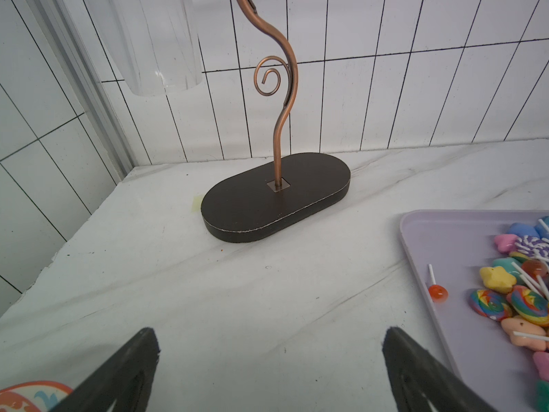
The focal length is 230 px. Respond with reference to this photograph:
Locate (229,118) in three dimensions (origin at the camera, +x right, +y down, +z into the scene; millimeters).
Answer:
(-81, -146, 411)

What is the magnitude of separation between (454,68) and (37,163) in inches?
24.48

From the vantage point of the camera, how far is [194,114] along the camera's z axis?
407 millimetres

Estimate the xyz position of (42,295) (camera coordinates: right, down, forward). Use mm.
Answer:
(-232, 84, 221)

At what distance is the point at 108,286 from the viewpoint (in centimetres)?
22.5

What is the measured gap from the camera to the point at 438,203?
292 mm

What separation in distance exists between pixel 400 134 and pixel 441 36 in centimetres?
13.5

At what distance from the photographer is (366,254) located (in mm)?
239

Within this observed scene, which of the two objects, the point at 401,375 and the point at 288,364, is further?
the point at 288,364

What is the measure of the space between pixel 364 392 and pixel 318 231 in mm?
142

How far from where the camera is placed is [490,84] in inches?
14.87

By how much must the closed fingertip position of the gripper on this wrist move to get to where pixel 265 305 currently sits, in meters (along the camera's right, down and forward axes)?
(-0.004, 0.032, 0.109)

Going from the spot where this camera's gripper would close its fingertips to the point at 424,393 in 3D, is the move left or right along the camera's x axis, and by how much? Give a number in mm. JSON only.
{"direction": "right", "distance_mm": 49}

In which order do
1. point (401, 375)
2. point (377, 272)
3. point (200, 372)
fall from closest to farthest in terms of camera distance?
point (401, 375)
point (200, 372)
point (377, 272)

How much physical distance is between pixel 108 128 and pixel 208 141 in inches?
7.09

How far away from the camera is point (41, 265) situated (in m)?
0.307

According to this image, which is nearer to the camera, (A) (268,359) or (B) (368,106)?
(A) (268,359)

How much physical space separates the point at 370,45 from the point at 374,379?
0.385 m

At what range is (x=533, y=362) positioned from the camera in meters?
0.163

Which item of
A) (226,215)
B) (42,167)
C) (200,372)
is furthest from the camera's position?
(42,167)

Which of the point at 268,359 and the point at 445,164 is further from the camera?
the point at 445,164

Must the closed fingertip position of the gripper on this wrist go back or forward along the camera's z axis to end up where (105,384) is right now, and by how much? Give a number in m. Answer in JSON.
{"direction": "back", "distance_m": 0.032}

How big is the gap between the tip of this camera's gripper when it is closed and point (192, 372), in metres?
0.112

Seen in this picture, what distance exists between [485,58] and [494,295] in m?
0.344

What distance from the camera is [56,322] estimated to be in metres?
0.200

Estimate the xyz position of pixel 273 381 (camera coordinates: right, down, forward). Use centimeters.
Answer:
(-0.1, 11.6, 16.3)

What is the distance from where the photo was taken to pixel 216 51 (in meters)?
0.352
